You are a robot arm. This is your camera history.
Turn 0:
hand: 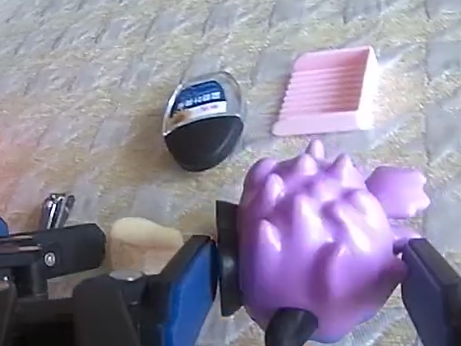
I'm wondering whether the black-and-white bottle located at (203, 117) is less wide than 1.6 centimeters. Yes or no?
no

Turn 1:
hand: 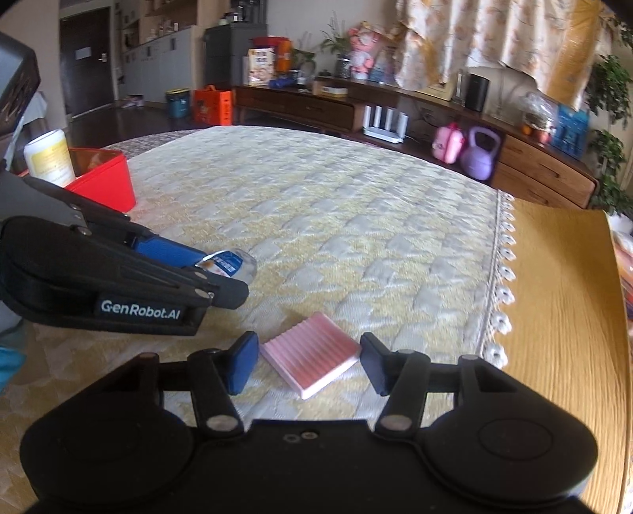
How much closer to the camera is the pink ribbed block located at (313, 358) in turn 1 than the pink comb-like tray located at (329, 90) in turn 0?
13.3 centimeters

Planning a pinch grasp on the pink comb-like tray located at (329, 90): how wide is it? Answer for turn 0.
roughly 4.3 centimeters

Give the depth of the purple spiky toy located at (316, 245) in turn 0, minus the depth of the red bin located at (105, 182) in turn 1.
-10.0 centimeters

